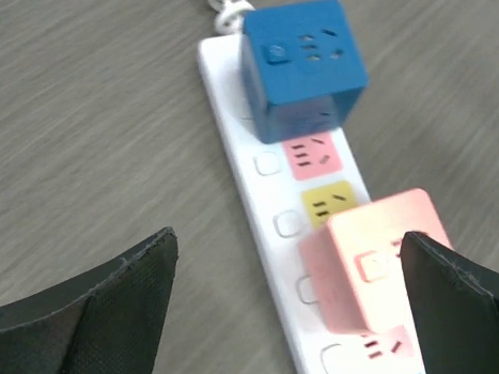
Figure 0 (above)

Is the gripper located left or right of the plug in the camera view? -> Left.
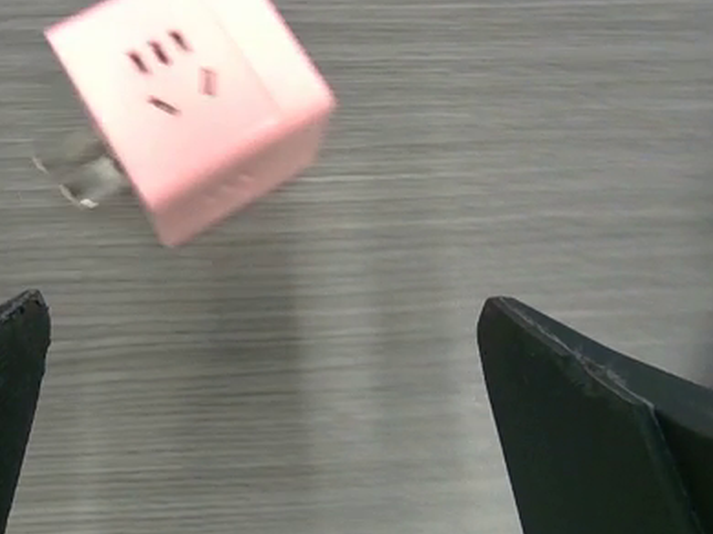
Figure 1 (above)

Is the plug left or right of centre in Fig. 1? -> Left.
